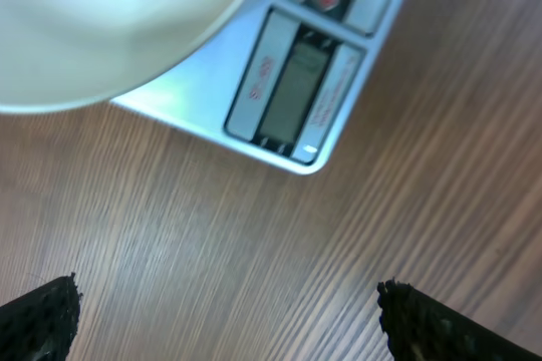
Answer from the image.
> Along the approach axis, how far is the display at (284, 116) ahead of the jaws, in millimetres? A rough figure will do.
102 mm
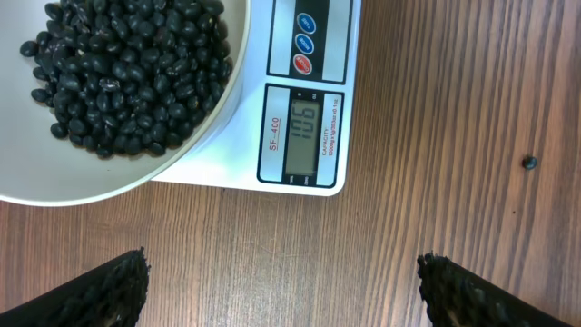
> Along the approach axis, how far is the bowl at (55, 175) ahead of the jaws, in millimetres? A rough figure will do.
62 mm
